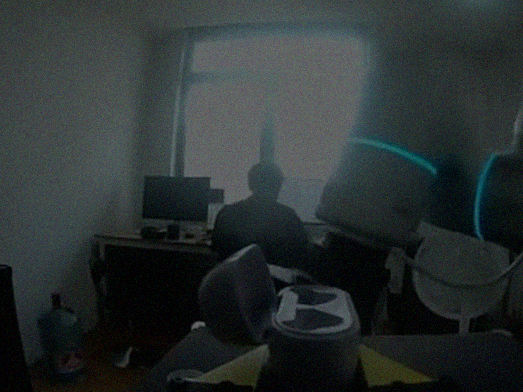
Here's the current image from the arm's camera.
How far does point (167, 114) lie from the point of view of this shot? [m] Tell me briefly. Looking through the camera, point (167, 114) is about 3.13 m away.
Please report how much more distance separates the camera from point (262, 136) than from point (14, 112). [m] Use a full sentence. Measured from the camera, point (262, 136) sits behind point (14, 112) by 1.35 m.
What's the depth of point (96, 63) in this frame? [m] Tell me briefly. The depth of point (96, 63) is 2.35 m.
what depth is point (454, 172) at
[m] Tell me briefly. The picture puts point (454, 172) at a depth of 0.30 m.
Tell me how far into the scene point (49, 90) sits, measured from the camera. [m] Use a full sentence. From where the picture was taken, point (49, 90) is about 1.91 m away.
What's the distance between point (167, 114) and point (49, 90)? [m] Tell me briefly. distance from point (167, 114) to point (49, 90) is roughly 1.32 m
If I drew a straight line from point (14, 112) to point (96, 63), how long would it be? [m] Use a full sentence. In the real scene, point (14, 112) and point (96, 63) are separated by 0.88 m, point to point.
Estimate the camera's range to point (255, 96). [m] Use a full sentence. From where the picture was taken, point (255, 96) is about 3.03 m away.
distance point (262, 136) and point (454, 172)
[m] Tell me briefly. The distance of point (262, 136) from point (454, 172) is about 2.74 m.
